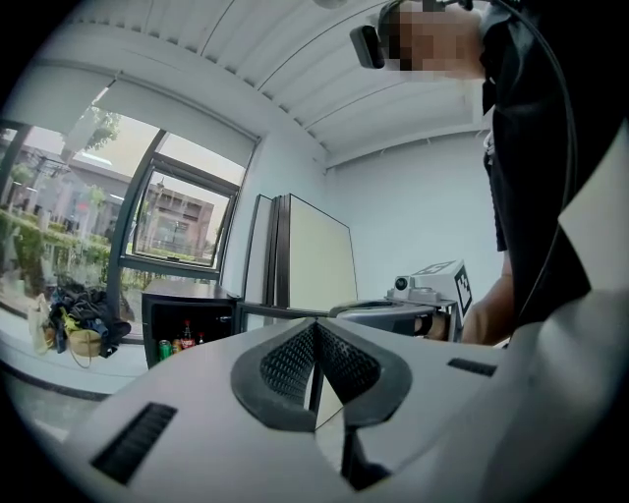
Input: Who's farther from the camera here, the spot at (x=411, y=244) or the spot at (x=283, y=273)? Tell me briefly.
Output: Looks like the spot at (x=411, y=244).
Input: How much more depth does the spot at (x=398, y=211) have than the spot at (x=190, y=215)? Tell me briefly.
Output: Approximately 25.8 centimeters.
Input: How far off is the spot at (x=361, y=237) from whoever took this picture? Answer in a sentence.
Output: The depth is 157.3 centimeters.
